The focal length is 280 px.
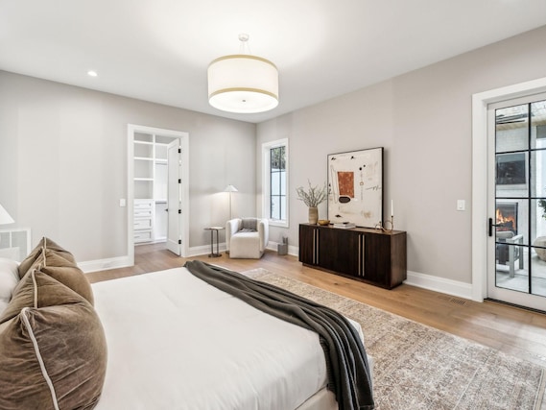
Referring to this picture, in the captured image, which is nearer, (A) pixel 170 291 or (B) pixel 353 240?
(A) pixel 170 291

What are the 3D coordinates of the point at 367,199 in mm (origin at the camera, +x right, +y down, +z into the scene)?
(1421, -84, 4117)

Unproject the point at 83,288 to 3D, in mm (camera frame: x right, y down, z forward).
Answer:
(-904, 399, 1376)

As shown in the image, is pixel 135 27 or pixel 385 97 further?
pixel 385 97

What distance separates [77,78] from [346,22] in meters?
3.71

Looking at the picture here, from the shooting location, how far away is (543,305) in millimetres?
2713

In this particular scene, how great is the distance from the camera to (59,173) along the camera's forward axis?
13.9 ft

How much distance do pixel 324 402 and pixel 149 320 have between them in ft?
3.18

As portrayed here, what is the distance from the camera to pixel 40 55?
3411mm

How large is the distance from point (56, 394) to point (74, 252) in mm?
4276

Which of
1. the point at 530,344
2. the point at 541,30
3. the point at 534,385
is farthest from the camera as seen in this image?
the point at 541,30

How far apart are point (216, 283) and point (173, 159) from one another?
4.45 metres

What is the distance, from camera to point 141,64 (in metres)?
3.59

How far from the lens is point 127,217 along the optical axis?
481 cm

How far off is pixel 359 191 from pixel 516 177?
73.3 inches

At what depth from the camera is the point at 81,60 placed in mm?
3504

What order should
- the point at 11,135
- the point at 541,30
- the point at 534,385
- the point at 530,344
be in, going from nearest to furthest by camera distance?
the point at 534,385
the point at 530,344
the point at 541,30
the point at 11,135

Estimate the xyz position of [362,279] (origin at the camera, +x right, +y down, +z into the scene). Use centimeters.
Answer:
(122, 102, 377)

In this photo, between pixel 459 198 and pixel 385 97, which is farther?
pixel 385 97

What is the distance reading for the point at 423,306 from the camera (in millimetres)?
2947

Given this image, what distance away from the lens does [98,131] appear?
14.9ft

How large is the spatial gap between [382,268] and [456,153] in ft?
5.41

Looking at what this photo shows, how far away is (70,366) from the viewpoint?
86 cm
